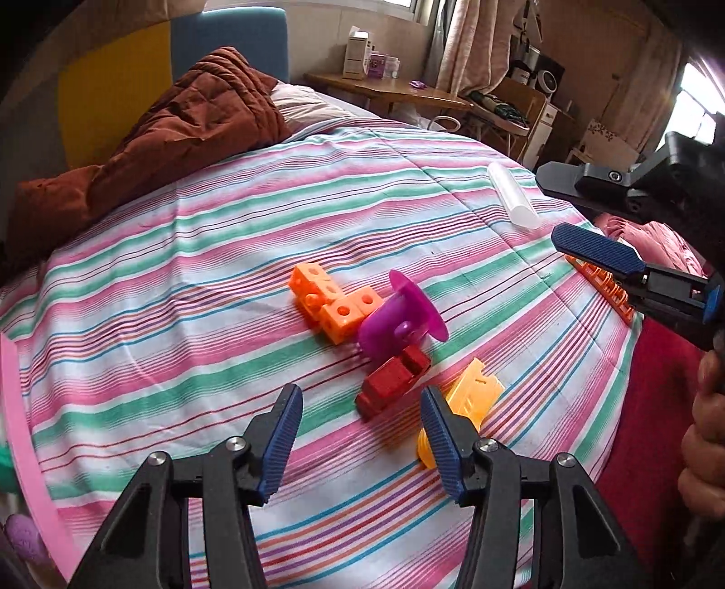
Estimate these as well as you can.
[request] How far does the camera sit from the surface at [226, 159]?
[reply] The estimated depth of the surface at [226, 159] from the camera is 318mm.
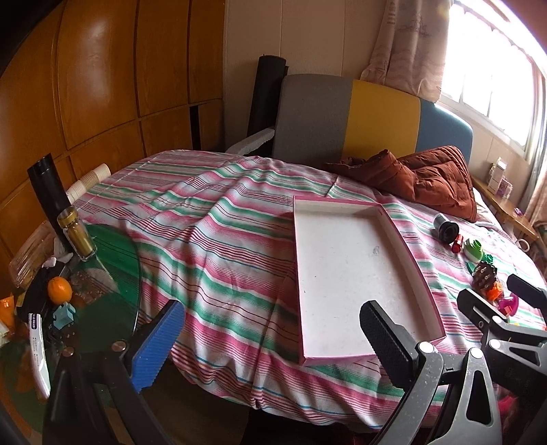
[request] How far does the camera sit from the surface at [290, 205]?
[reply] The estimated depth of the surface at [290, 205] from the camera is 430mm.
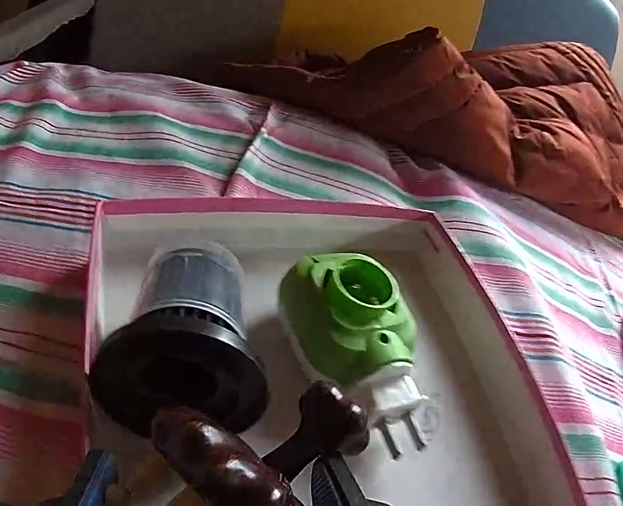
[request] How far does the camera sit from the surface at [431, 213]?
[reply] The estimated depth of the surface at [431, 213] from the camera is 265mm.
